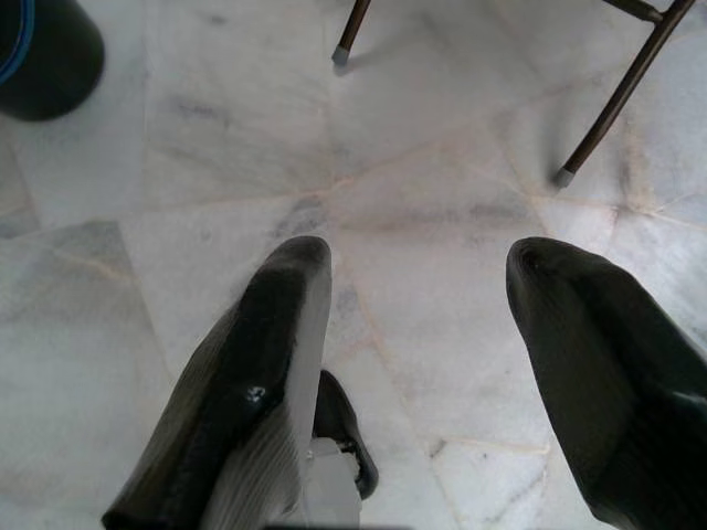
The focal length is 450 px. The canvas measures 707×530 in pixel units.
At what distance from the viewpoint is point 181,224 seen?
2.408 ft

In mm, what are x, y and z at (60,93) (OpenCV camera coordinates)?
(-492, -285, 770)

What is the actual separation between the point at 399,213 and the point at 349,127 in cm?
17.0

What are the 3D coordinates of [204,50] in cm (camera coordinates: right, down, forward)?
(-25.0, -36.7, 78.6)

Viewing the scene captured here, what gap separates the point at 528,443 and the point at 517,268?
0.677 meters

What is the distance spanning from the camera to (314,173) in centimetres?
72.9

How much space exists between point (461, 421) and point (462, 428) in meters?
0.011

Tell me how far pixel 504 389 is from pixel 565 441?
659mm

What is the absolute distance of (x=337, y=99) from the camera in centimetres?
76.3

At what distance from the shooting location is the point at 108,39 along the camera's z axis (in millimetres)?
822

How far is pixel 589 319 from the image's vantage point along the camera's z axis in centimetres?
6.6

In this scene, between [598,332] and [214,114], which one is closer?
[598,332]

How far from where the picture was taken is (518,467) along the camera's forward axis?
65.9cm

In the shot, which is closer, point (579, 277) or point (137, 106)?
point (579, 277)

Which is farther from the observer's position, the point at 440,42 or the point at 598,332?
the point at 440,42

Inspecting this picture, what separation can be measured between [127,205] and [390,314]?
47.0cm

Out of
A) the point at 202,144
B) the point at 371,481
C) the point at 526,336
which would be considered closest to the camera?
the point at 526,336

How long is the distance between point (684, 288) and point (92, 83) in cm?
105.8

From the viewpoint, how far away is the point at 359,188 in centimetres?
73.5

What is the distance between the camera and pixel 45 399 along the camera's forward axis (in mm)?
710

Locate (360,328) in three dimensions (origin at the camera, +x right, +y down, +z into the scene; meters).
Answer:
(0.019, 0.107, 0.698)

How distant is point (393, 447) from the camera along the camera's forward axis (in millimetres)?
670

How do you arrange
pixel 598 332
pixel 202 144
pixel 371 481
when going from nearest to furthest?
pixel 598 332 < pixel 371 481 < pixel 202 144
